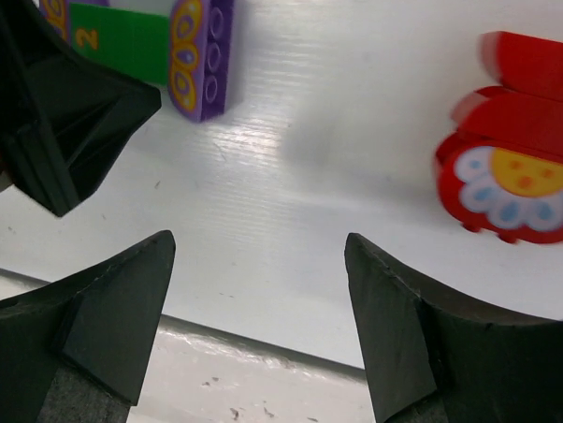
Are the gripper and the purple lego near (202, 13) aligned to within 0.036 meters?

No.

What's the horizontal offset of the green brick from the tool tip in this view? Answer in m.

0.064 meters to the left, more or less.

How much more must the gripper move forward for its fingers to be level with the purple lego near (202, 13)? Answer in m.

About 0.086 meters along the axis.

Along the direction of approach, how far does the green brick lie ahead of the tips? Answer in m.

0.092 meters along the approach axis.

